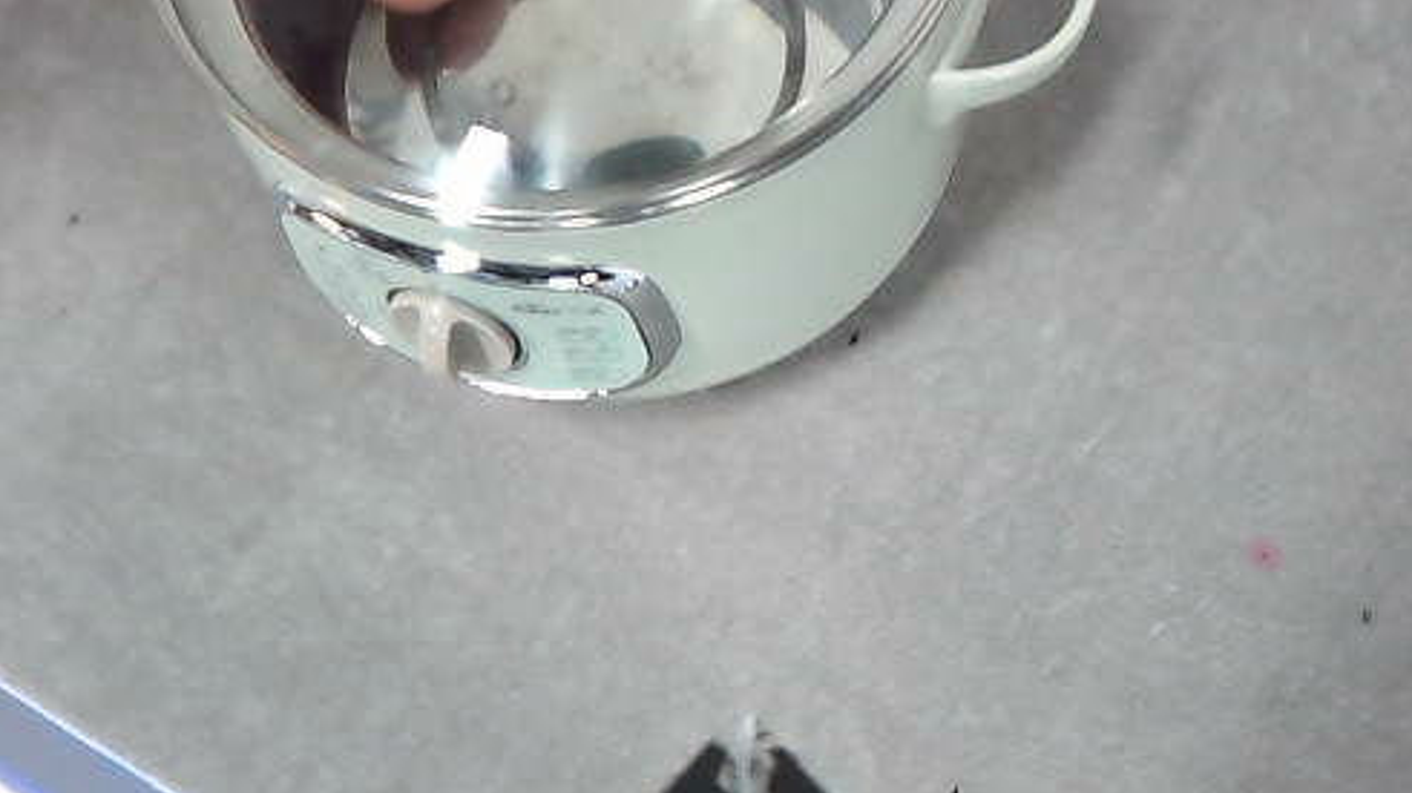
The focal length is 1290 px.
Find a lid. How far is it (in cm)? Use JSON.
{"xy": [680, 10], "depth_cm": 47.2}
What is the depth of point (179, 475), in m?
0.462
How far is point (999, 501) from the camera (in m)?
0.445
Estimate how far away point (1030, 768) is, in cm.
41.9
